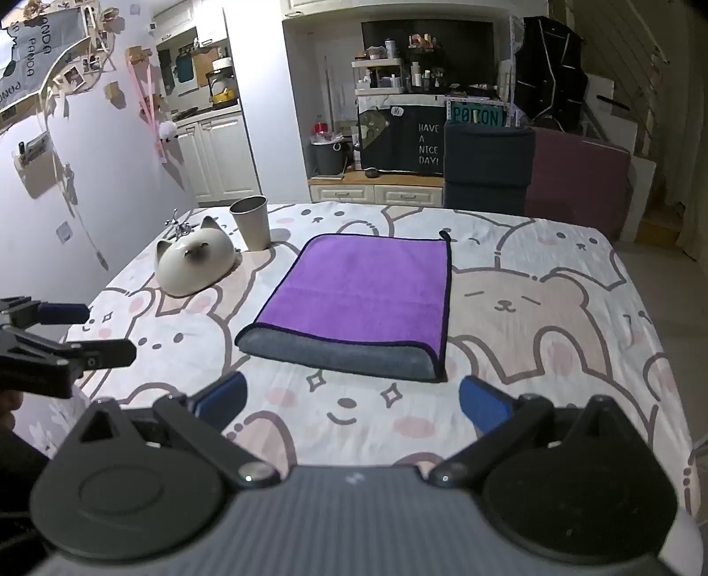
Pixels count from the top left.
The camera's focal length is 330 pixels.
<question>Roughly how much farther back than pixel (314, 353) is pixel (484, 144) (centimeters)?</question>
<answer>67 centimetres</answer>
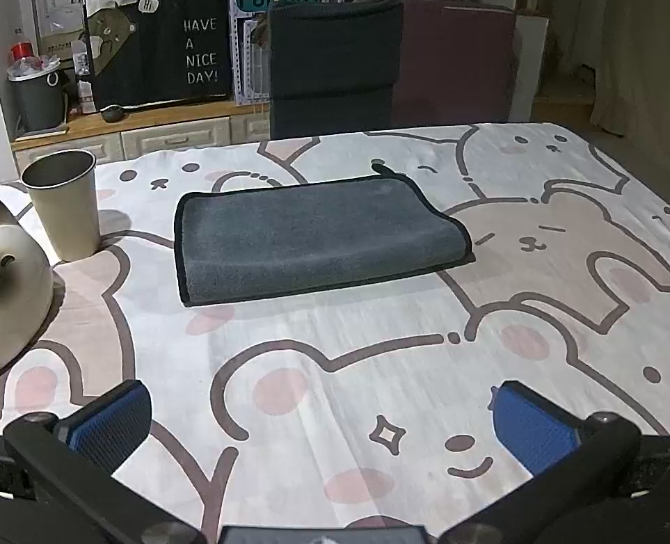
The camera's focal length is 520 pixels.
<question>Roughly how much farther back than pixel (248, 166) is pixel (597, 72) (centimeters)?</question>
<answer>212 centimetres</answer>
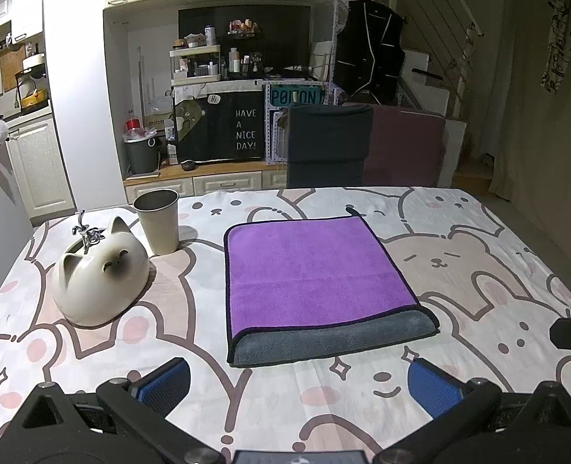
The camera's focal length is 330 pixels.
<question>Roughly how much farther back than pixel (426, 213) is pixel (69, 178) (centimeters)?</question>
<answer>127 centimetres</answer>
